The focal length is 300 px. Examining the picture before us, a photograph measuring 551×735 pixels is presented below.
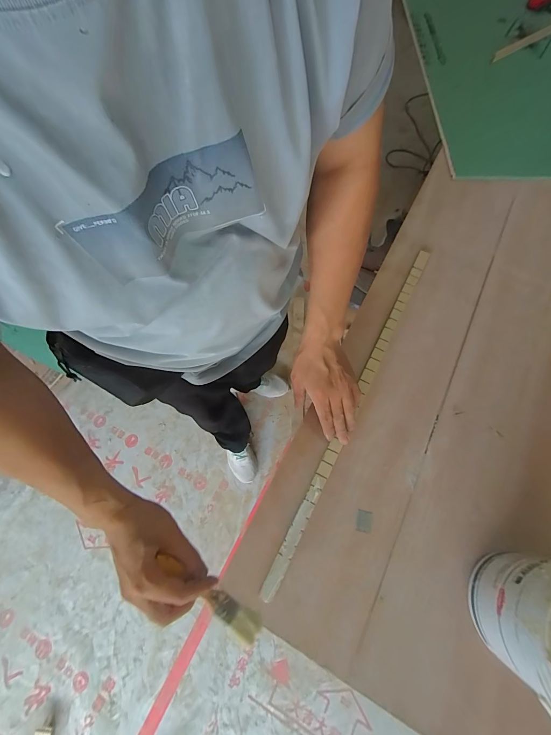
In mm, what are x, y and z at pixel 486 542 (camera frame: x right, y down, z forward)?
(319, 264, 452)

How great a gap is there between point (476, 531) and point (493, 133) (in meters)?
1.422

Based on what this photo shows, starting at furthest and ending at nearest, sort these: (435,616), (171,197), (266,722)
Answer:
(266,722), (435,616), (171,197)

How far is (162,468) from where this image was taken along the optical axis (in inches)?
47.02

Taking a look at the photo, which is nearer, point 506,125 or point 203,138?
point 203,138

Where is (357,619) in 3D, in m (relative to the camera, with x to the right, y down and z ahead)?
(0.112, 0.344, 0.409)

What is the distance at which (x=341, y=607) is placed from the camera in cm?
41.3

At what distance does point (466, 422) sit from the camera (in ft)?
1.667

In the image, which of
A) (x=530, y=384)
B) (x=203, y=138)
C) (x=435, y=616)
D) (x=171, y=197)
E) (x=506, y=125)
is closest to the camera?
(x=203, y=138)

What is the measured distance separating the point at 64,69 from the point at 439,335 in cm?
58.7

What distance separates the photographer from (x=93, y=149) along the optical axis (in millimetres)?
158

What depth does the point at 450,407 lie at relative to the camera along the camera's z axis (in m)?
0.518

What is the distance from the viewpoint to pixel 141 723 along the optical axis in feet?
2.998

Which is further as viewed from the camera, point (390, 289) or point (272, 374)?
point (272, 374)

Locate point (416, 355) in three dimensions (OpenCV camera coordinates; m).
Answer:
(0.256, -0.022, 0.544)

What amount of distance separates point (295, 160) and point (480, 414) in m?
0.500

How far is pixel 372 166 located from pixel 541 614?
1.631 ft

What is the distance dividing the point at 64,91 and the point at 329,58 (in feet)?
0.534

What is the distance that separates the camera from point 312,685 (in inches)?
37.80

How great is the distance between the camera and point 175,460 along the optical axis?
120.6cm

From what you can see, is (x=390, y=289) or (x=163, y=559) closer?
(x=163, y=559)

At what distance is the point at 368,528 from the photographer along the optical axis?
44.9 centimetres

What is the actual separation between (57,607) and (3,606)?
0.586 ft
